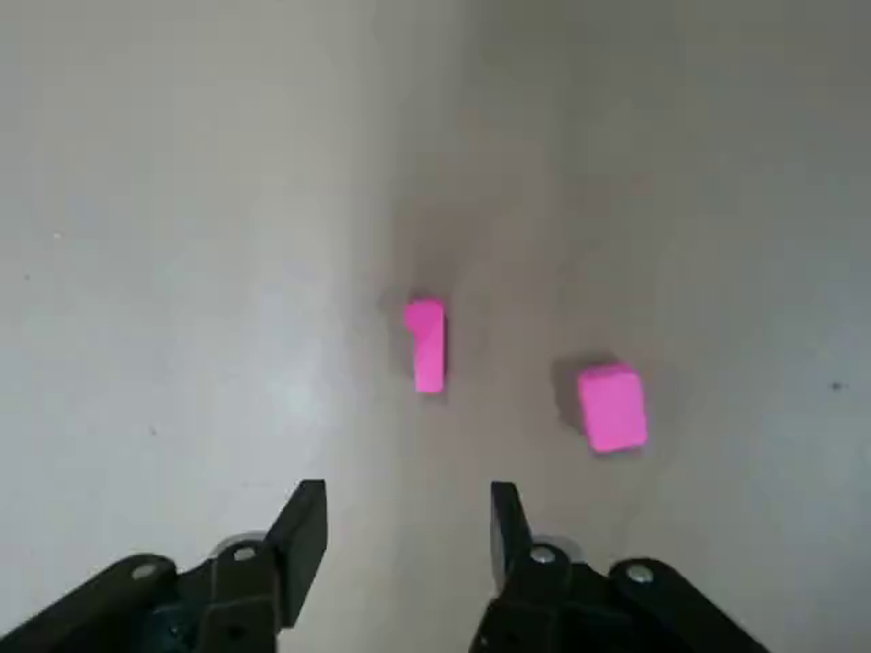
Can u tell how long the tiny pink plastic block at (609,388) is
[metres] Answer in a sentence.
The span of the tiny pink plastic block at (609,388) along its longest direction is 0.035 metres.

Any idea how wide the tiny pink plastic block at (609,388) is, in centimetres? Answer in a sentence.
The span of the tiny pink plastic block at (609,388) from edge to edge is 2.4 centimetres.

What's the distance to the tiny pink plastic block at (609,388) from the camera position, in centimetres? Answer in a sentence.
The camera is separated from the tiny pink plastic block at (609,388) by 21.3 centimetres.

